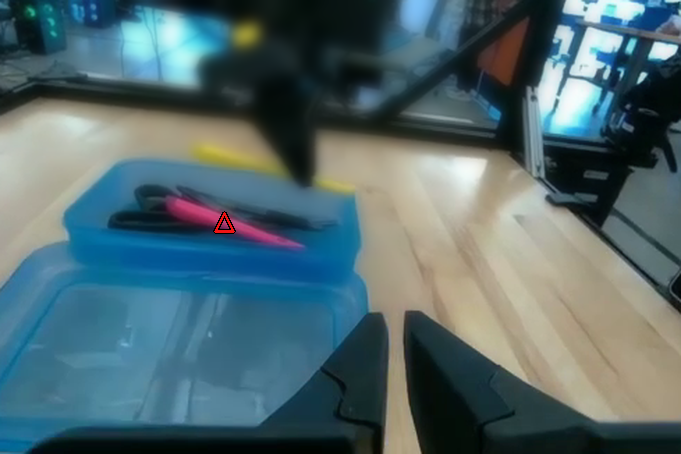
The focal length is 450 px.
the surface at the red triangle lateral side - left
